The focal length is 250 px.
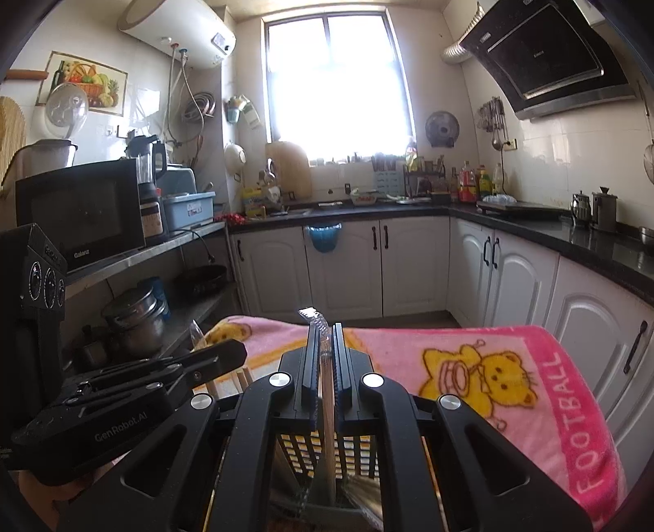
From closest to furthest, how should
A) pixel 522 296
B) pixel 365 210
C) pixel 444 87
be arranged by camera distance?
1. pixel 522 296
2. pixel 365 210
3. pixel 444 87

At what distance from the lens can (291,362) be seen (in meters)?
0.094

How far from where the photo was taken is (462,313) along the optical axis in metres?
1.212

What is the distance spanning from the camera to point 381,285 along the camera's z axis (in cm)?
141.3

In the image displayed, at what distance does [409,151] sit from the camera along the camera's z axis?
162.3cm

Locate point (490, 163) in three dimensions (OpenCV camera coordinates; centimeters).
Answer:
(122.2, -77.4, 143.5)

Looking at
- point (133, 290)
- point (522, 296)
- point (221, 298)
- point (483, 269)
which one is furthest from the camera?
point (221, 298)

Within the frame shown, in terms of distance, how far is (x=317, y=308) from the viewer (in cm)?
148.4

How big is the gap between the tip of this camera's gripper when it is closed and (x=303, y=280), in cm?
130.1

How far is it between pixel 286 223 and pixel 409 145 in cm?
114.2

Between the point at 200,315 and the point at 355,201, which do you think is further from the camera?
the point at 355,201

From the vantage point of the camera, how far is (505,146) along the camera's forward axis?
48.05 inches

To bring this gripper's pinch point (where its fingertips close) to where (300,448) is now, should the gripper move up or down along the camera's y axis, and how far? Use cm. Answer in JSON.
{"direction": "down", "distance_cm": 13.6}

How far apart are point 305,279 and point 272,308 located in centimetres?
29.3

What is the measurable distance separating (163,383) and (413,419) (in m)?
0.097

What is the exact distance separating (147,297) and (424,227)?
1.332 meters

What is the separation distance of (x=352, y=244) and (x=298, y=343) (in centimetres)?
89.7

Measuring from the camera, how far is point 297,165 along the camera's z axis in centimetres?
173.7

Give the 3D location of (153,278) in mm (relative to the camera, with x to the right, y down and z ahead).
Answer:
(-753, 41, 921)

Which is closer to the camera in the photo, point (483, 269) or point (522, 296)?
point (522, 296)

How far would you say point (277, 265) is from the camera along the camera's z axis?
1404 millimetres

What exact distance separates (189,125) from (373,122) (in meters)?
1.366

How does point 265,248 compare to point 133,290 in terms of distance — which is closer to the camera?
point 133,290

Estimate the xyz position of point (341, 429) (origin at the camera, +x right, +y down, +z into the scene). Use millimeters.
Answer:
(5, 51, 68)

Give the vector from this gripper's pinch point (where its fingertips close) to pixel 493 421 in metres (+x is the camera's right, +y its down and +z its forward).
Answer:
(0.233, 0.175, 0.112)

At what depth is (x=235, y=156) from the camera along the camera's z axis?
60.66 inches

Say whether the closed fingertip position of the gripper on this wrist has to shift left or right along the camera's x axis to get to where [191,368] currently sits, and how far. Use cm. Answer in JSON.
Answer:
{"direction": "left", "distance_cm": 7.0}
